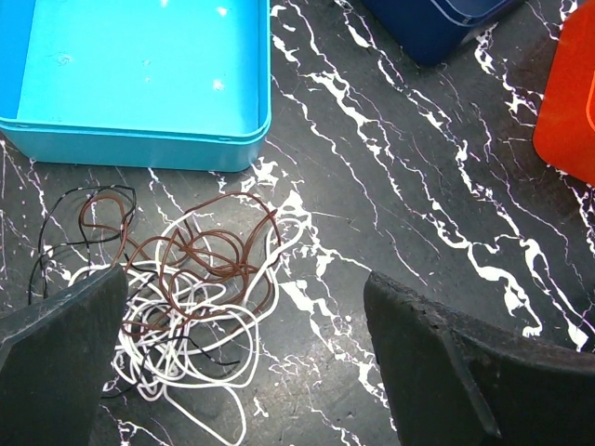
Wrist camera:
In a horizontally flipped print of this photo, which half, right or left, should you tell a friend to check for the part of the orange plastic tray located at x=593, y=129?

left

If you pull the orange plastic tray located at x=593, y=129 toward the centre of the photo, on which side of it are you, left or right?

left

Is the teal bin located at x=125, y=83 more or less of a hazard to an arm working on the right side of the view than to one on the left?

less

